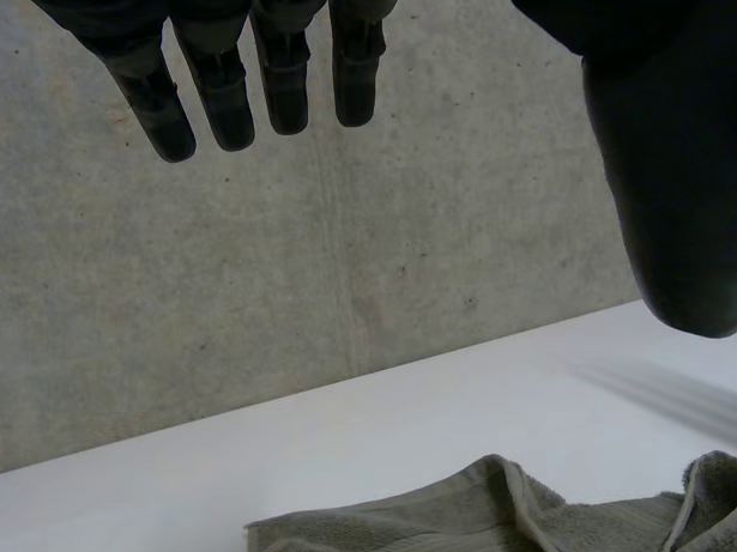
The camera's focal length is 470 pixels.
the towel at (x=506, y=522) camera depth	34.6 centimeters
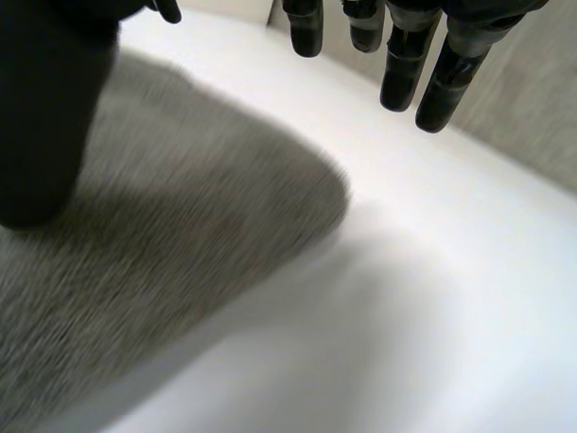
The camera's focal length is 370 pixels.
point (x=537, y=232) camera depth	37.7 centimeters
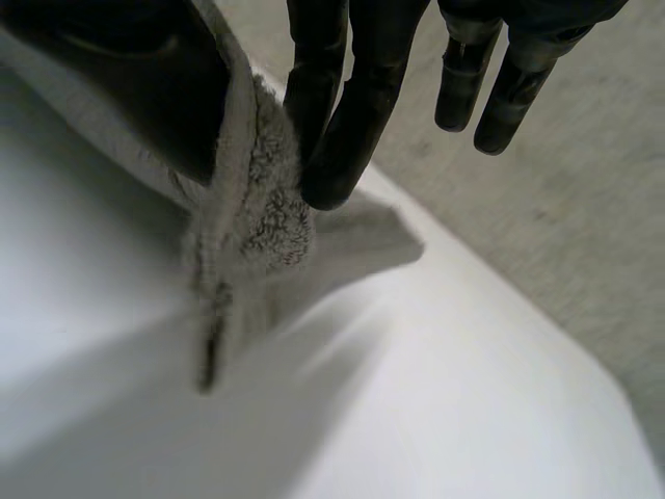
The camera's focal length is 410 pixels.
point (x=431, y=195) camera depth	65.5 centimeters
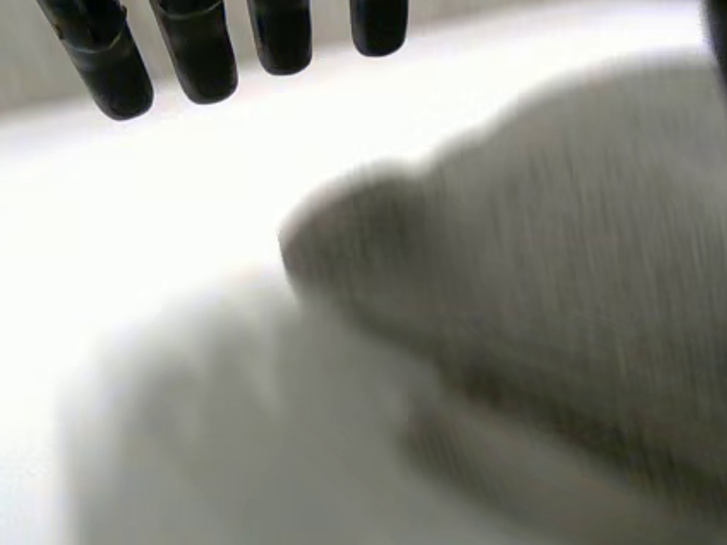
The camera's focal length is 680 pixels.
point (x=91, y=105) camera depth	63.2 centimeters
